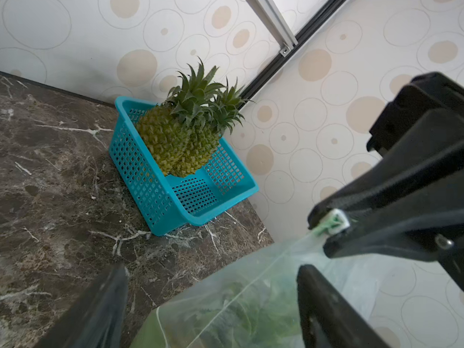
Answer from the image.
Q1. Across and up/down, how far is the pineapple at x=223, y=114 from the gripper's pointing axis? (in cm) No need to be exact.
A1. Right 3 centimeters, down 11 centimeters

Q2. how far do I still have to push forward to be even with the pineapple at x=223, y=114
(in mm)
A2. 433 millimeters

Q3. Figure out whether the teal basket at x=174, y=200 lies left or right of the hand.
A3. Left

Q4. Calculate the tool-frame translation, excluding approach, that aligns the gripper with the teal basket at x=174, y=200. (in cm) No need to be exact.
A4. Left 5 centimeters, down 16 centimeters

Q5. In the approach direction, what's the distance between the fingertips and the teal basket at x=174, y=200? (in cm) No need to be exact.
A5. 23 centimeters

